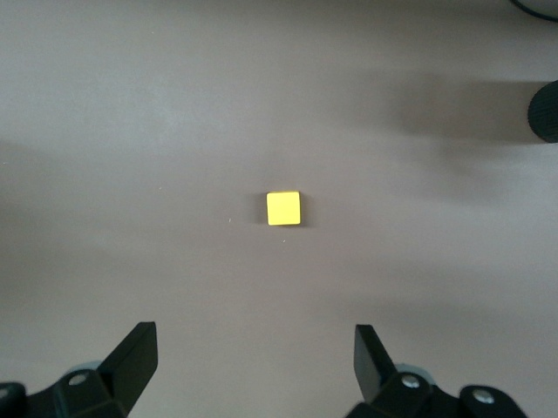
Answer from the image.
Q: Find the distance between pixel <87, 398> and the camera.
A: 9.9 cm
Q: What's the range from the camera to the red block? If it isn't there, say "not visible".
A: not visible
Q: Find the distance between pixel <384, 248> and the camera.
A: 56.7 cm
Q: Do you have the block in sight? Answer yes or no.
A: yes
